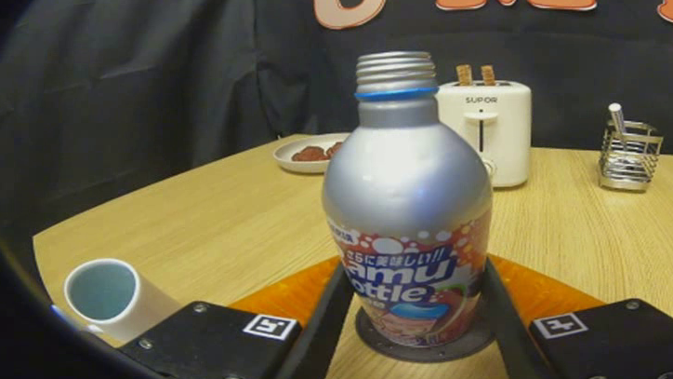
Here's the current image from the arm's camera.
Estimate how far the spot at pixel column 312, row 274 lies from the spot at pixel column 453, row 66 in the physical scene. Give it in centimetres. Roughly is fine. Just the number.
69
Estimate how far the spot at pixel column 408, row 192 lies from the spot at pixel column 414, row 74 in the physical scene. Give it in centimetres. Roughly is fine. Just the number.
4
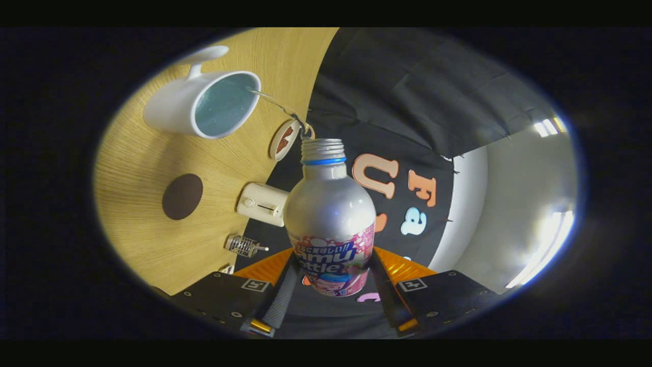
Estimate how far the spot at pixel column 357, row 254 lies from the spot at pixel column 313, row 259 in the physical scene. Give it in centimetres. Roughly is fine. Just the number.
3
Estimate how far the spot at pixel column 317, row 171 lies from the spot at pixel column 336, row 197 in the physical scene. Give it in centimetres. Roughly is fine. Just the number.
2
